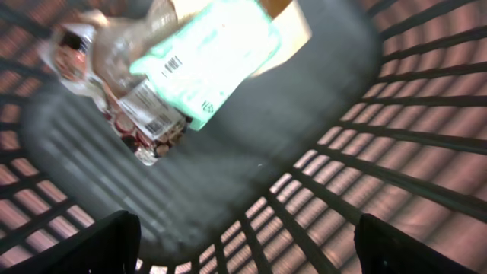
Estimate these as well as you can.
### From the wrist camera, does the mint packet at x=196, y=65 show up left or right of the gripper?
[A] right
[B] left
B

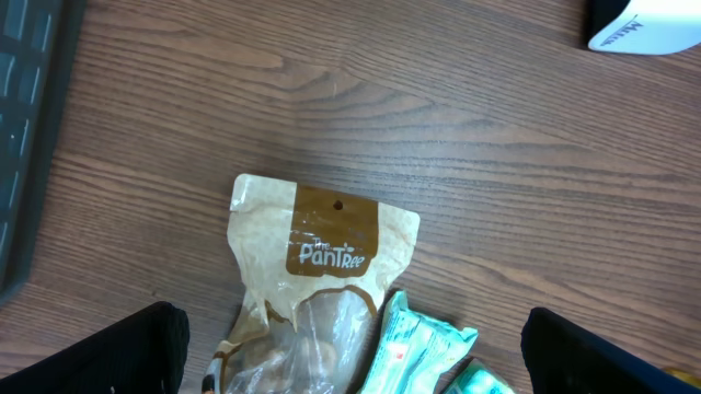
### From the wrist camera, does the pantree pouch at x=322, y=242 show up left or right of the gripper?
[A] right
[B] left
B

